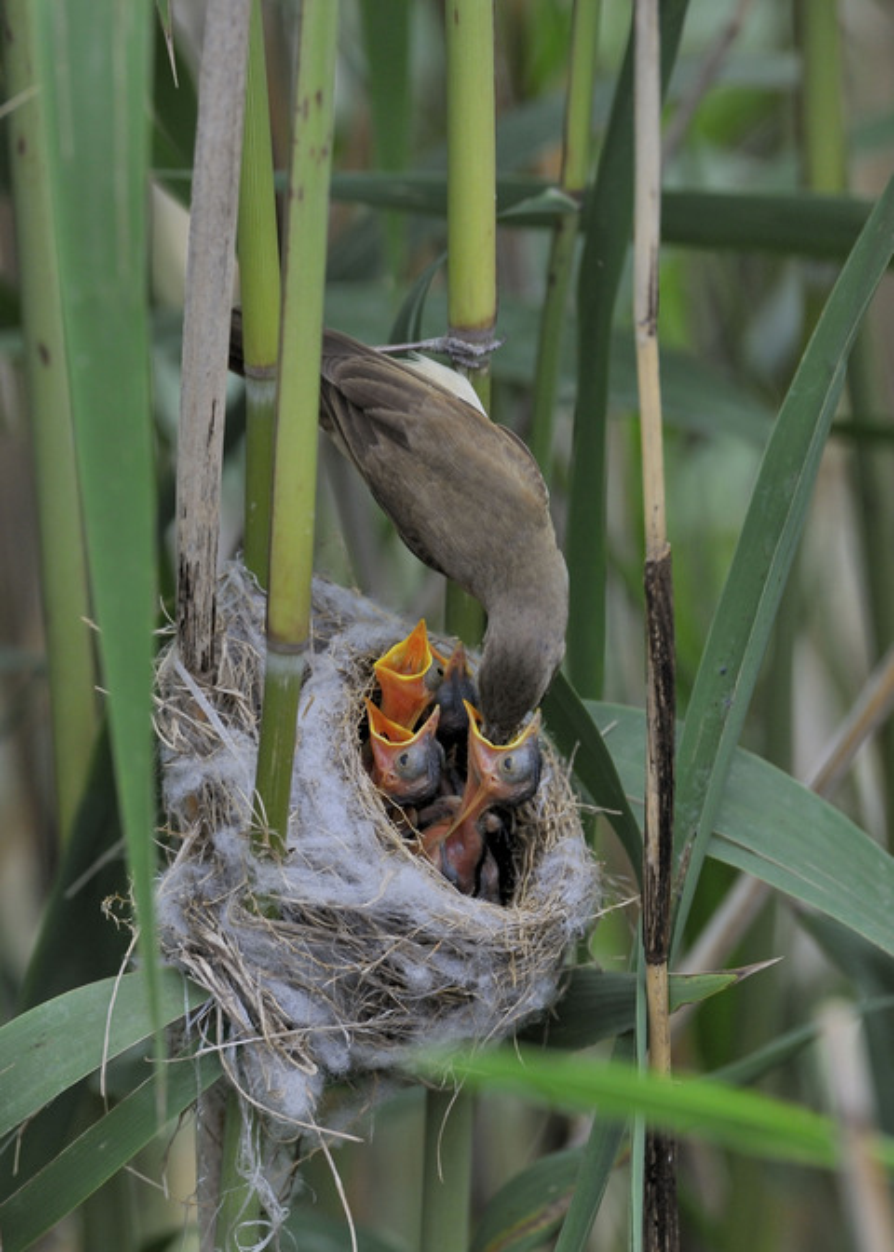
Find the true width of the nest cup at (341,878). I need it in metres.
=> 0.119 m
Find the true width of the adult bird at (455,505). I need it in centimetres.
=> 4.5 cm
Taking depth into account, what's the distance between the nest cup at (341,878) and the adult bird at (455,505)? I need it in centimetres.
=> 15.8 cm
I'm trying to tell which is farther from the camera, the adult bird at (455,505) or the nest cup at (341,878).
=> the adult bird
